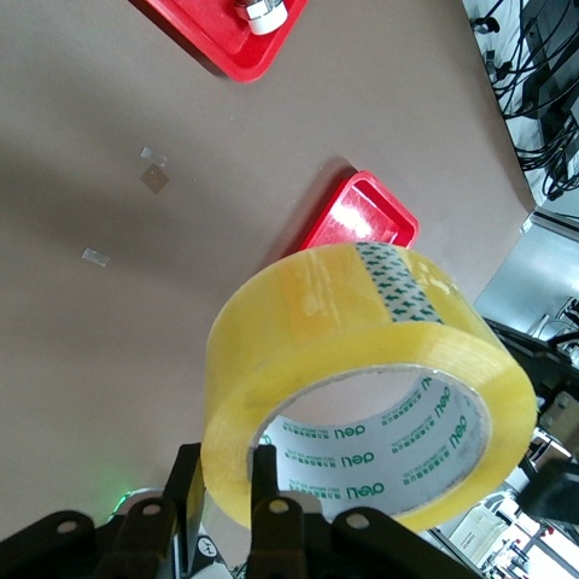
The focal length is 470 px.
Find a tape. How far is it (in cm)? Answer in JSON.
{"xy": [354, 361], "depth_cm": 12.5}
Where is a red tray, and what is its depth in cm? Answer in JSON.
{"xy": [209, 23], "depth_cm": 47.6}
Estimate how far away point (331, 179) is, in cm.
71.0
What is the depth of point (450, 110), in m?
0.803
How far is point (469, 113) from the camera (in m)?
0.845
